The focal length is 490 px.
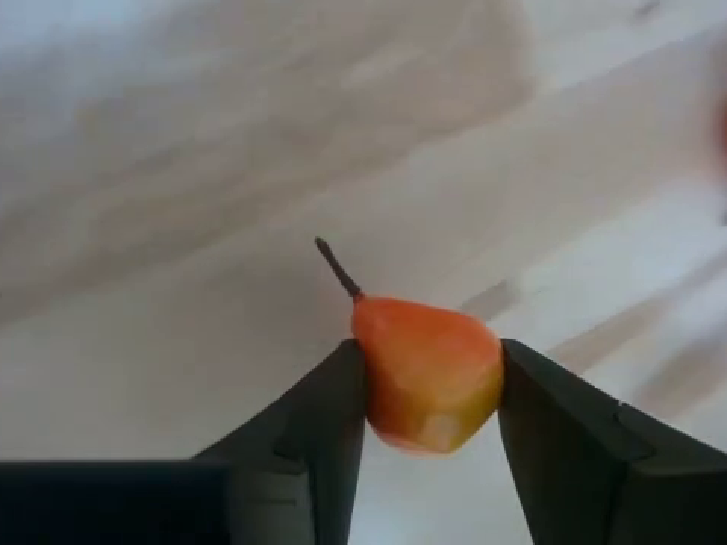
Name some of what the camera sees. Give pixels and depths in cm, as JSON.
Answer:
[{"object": "small orange-red pear-shaped fruit", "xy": [423, 371], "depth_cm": 9.0}, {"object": "stem", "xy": [336, 268], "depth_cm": 12.0}]

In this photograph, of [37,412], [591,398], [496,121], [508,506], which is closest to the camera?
[591,398]

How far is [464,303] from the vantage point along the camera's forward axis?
134 millimetres

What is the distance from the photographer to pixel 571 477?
6.8cm

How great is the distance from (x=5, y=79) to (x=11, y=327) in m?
0.05

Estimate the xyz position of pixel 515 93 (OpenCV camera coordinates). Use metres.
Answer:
(0.041, -0.049, 0.131)

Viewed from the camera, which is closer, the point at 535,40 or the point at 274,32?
the point at 274,32

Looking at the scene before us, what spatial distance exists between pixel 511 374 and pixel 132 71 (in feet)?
0.31

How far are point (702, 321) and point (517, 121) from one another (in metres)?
0.11

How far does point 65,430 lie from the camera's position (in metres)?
0.10

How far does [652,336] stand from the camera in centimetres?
16.4

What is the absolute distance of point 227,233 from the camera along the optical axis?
0.360 feet

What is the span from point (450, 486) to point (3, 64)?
0.14 m

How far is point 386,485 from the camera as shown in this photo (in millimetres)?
134

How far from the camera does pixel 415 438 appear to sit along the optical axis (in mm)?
89

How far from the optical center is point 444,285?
0.430ft

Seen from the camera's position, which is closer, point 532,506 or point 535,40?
point 532,506

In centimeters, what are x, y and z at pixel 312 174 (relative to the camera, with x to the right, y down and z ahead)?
(-1.2, -2.2, 11.4)
